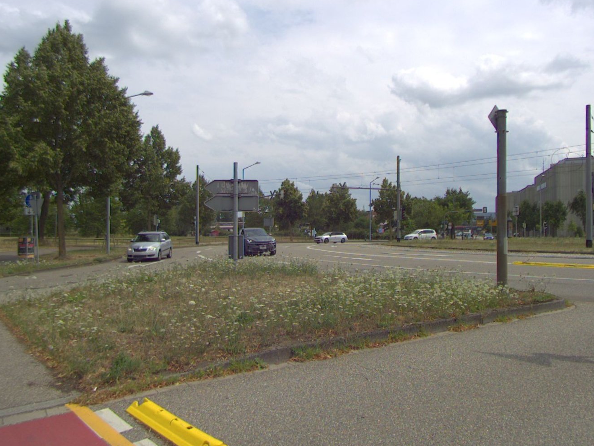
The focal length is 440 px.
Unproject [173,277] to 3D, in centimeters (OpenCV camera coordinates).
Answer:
(-310, 132, 1094)

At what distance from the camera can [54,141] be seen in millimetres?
22547

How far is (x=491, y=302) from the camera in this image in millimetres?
7818

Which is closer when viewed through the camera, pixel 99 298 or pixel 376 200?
pixel 99 298

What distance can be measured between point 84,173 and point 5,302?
14354 mm

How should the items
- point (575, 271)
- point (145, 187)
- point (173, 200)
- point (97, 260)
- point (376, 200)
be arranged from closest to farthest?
point (575, 271), point (97, 260), point (145, 187), point (173, 200), point (376, 200)

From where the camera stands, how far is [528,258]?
58.1 ft

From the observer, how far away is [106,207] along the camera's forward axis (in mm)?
27714

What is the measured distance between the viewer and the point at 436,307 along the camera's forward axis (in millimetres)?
7007

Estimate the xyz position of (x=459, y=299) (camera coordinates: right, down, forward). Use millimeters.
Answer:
(2683, 1207, 7542)

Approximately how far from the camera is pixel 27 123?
70.5ft

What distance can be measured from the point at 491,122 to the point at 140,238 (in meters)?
18.3

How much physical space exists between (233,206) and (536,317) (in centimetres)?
924

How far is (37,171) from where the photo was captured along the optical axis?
19932 millimetres

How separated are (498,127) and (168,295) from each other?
24.6 feet

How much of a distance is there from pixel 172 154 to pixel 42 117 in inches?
850

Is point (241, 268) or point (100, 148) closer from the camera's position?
point (241, 268)

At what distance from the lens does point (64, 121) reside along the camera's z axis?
956 inches

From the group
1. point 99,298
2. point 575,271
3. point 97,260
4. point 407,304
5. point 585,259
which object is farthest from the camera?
point 97,260

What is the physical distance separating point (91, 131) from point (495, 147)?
1913 cm

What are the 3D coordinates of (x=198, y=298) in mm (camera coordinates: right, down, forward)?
(-1793, 1315, 7971)

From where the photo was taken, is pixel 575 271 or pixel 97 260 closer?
pixel 575 271

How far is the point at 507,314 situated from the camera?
7.67m
